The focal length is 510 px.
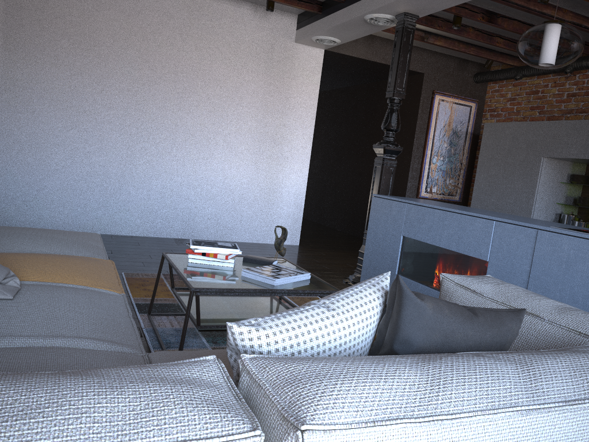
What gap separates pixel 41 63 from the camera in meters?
5.01

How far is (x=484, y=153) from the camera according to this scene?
6.27 meters

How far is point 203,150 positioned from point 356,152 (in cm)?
321

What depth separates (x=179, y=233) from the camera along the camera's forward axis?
229 inches

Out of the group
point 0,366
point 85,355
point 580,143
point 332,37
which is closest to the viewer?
point 0,366

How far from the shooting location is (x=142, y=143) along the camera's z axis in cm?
551

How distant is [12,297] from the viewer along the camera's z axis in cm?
172

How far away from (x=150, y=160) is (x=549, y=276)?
4209mm

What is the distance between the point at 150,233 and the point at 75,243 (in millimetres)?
2726

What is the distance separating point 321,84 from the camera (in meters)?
8.77

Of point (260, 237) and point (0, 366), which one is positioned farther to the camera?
point (260, 237)

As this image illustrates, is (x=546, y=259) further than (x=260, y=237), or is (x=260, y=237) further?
(x=260, y=237)

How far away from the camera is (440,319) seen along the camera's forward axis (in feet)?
3.74

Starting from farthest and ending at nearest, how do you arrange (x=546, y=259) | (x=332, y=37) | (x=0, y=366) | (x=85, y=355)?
(x=332, y=37) > (x=546, y=259) > (x=85, y=355) > (x=0, y=366)

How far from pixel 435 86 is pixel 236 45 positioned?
2.81 metres

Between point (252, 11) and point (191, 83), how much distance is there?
3.56 feet

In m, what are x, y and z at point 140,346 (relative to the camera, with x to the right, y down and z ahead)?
(-0.49, 0.39, 1.64)

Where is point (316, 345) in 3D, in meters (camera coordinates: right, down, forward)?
(0.04, 0.24, 1.03)

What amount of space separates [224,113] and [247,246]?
5.05 feet

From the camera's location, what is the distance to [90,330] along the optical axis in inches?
63.7

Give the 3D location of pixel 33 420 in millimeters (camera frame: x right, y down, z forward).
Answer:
(-315, 236, 614)

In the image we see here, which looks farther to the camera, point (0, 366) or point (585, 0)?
point (585, 0)

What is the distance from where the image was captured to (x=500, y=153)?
238 inches
